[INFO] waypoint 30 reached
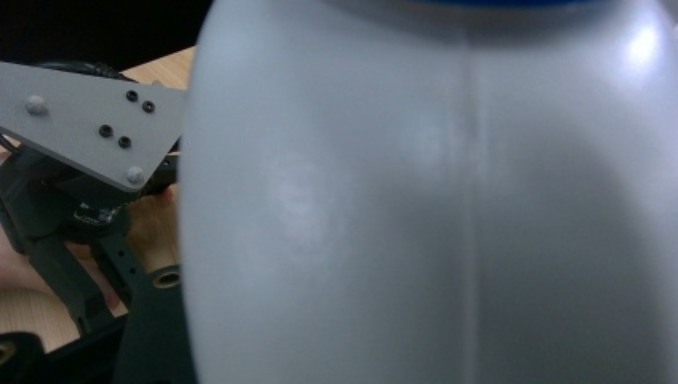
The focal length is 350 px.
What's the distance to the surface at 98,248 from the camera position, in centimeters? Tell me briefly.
17 cm, roughly.
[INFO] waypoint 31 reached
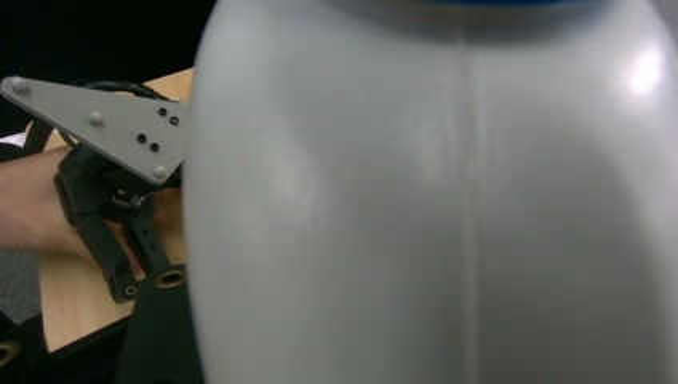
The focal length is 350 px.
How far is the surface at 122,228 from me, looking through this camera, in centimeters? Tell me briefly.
About 22 cm from the camera.
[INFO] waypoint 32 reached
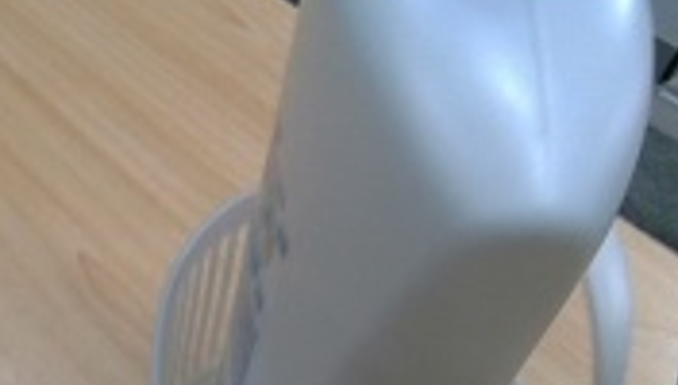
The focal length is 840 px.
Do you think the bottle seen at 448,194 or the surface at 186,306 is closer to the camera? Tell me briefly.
Pretty sure it's the bottle seen at 448,194.
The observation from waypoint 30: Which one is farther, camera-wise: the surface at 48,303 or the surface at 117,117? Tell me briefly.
The surface at 48,303, I'd say.
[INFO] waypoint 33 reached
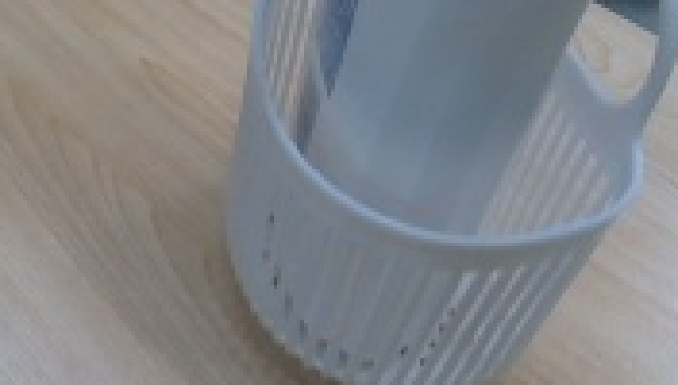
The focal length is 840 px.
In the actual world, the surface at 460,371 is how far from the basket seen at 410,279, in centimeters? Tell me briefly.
The distance is about 6 cm.
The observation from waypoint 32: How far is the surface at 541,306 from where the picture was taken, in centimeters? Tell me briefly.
It's 13 cm away.
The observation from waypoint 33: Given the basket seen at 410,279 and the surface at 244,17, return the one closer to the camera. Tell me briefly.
The basket seen at 410,279 is closest.
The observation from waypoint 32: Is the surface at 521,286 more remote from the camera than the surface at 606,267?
No
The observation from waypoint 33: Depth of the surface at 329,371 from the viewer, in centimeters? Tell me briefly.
The depth is 27 cm.
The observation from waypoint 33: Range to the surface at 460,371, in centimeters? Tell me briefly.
Maybe 26 cm.
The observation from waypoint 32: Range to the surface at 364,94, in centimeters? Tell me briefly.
13 cm or so.
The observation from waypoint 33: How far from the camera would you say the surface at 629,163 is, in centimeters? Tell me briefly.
Roughly 23 cm from the viewpoint.
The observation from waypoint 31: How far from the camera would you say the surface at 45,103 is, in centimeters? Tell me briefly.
It's 15 cm away.
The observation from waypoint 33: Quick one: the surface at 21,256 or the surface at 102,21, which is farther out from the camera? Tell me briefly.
I think the surface at 102,21.
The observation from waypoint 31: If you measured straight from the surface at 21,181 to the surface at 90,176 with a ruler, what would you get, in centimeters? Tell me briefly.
They're about 6 cm apart.
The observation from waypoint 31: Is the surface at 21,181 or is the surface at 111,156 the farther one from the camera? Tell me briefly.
The surface at 21,181 is the more distant one.
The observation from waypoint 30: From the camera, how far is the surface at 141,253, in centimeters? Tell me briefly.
Around 24 cm.
